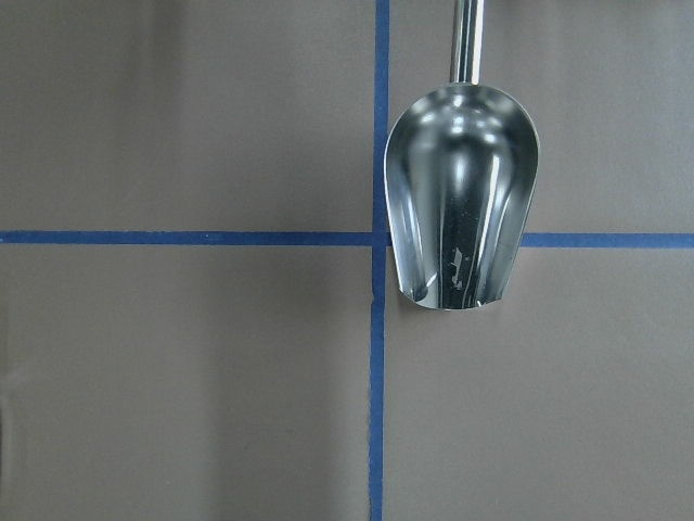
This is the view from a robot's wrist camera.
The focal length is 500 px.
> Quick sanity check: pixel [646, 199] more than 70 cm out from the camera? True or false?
false
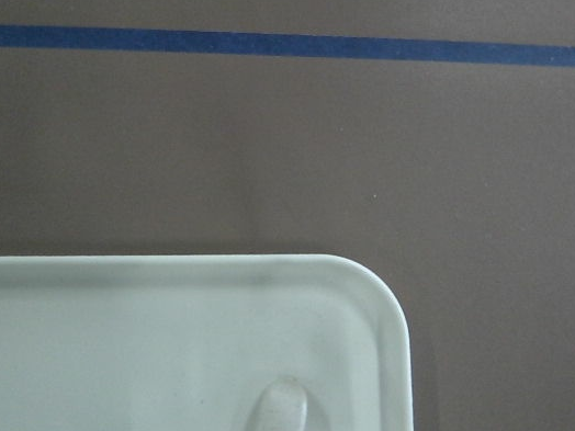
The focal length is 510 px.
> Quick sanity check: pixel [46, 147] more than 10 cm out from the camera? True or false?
true
